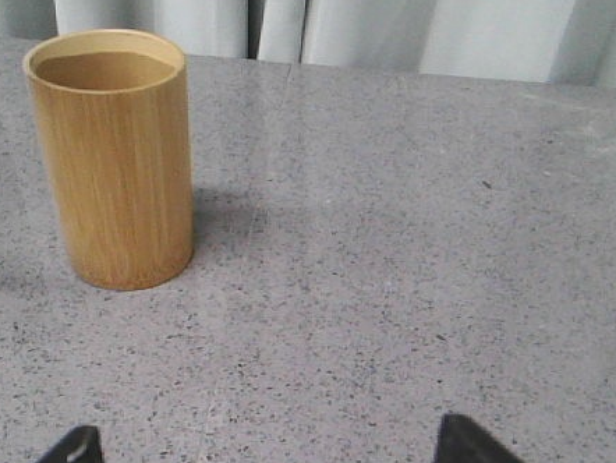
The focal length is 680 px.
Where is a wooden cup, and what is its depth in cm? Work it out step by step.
Position in the image: (99, 181)
Opposite edges: (101, 29), (125, 289)
Size in pixels = √((125 − 101)² + (289 − 29)²) = 261 px
Physical size ≈ 14.3 cm
Distance = focal length × physical size / size in pixels = 680 × 14.3 / 261 = 37.3 cm
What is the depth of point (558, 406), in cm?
35.8
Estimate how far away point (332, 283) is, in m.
0.42
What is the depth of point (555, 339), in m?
0.40
